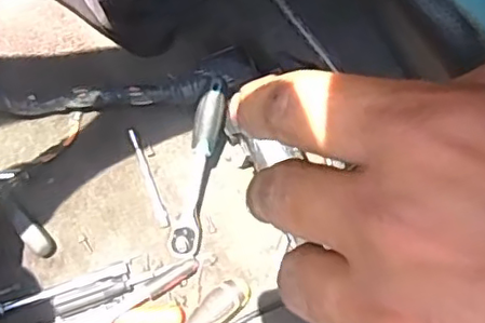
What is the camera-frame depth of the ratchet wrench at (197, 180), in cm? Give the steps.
Edge pixels: (218, 81), (182, 257)
Actual size parallel to the image plane: about 20.1 cm
Size in pixels = sqrt((218 - 182)^2 + (257 - 81)^2) = 180 px
Focal length: about 640 px
Depth = focal length * actual size / size in pixels = 640 * 20.1 / 180 = 71.5 cm
